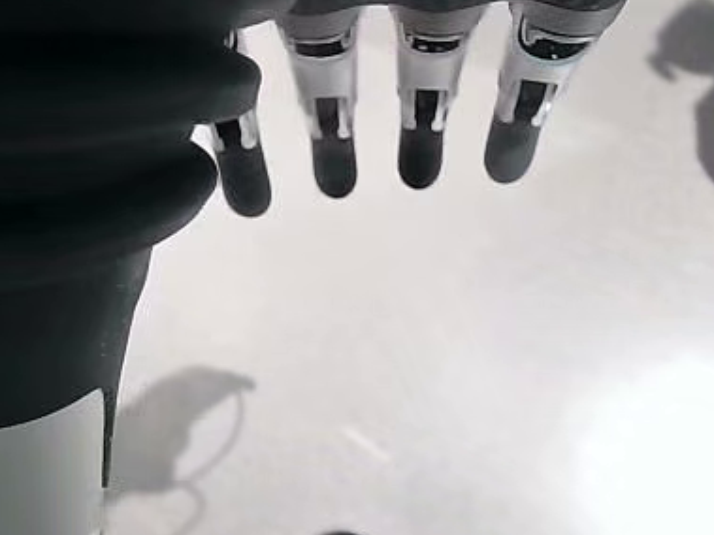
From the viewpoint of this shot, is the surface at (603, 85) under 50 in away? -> Yes
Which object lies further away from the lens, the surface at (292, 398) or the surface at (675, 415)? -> The surface at (292, 398)
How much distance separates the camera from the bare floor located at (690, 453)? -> 21.0 in
